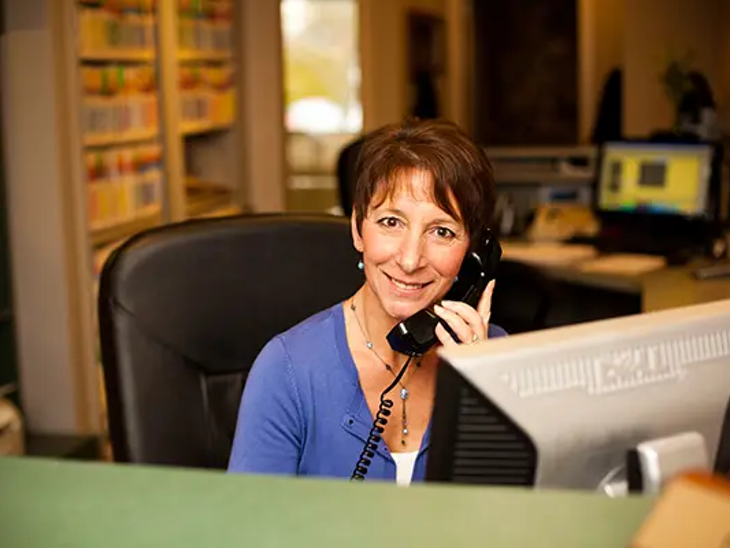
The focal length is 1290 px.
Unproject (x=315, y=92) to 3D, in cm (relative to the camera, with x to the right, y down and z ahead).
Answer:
(-34, -127, 902)

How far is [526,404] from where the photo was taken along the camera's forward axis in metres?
1.16

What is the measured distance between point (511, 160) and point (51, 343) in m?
2.24

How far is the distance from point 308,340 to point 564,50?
8.44 metres

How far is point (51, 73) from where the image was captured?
426cm

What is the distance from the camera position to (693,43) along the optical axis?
601 centimetres

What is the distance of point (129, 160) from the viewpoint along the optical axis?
512cm

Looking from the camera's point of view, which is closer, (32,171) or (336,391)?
(336,391)

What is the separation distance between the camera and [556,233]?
5208mm

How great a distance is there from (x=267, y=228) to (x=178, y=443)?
407 millimetres

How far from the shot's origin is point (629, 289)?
14.4 ft

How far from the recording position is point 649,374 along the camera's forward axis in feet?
4.04

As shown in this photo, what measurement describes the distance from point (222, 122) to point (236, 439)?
4.46 metres

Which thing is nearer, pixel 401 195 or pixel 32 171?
pixel 401 195

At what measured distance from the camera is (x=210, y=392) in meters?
2.27

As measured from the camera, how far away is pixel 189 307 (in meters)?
2.24

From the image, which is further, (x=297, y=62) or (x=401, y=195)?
(x=297, y=62)

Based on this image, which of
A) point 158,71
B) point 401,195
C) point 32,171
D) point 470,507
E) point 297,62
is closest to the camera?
point 470,507

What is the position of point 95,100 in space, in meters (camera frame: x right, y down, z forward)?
(-1.00, -0.64, 4.76)

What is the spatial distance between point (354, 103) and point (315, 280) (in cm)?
672

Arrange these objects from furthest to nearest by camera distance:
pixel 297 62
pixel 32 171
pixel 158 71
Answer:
1. pixel 297 62
2. pixel 158 71
3. pixel 32 171

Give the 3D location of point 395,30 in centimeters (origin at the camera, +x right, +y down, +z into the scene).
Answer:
(19, -156, 828)

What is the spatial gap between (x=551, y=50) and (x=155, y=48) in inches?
208
